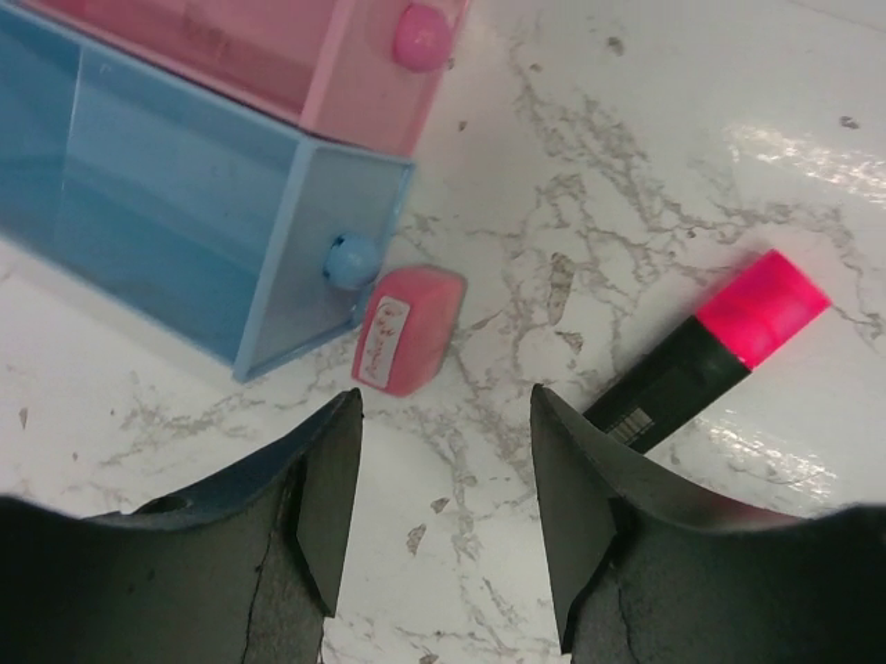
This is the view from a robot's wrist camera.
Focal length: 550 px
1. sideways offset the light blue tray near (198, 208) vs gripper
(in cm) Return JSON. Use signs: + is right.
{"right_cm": -11.0}
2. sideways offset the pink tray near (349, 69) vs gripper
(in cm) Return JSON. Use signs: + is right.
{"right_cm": -2.6}
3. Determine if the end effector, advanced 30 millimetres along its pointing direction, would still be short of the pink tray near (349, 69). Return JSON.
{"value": true}
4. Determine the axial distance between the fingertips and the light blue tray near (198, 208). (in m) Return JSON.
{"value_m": 0.115}
